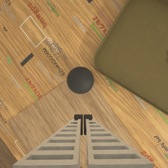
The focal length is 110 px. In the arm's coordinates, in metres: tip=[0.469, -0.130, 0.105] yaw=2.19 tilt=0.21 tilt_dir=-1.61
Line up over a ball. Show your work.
Ball: at (80, 80)
Where the gripper would land: (93, 93)
Gap right in the image ≈ -0.018 m
Gap up in the image ≈ 0.035 m
Image right, in the arm's axes = (cos(yaw), sin(yaw)) = (cos(2.19), sin(2.19)) = (-0.580, 0.814)
Image up, in the arm's axes = (-sin(yaw), cos(yaw)) = (-0.814, -0.580)
Move = gap right * image right + gap up * image up = -0.018 * (-0.580, 0.814) + 0.035 * (-0.814, -0.580) = (-0.018, -0.035) m
Target = tip + move = (0.469, -0.130) + (-0.018, -0.035) = (0.451, -0.165) m
Length of the move = sqrt((-0.018)^2 + (-0.035)^2) = 0.039 m
Lined up to begin with (within 0.02 m)? 0.039 >= 0.02, so no
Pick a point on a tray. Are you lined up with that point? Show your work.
Tray: at (138, 51)
Where the gripper would land: (93, 93)
Gap right in the image ≈ 0.095 m
Gap up in the image ≈ 0.092 m
Image right, in the arm's axes = (cos(yaw), sin(yaw)) = (cos(2.19), sin(2.19)) = (-0.580, 0.814)
Image up, in the arm's axes = (-sin(yaw), cos(yaw)) = (-0.814, -0.580)
Move = gap right * image right + gap up * image up = 0.095 * (-0.580, 0.814) + 0.092 * (-0.814, -0.580) = (-0.130, 0.024) m
Target = tip + move = (0.469, -0.130) + (-0.130, 0.024) = (0.339, -0.106) m
Length of the move = sqrt((-0.130)^2 + 0.024^2) = 0.132 m
Lined up (within 0.02 m)? 0.132 >= 0.02, so no
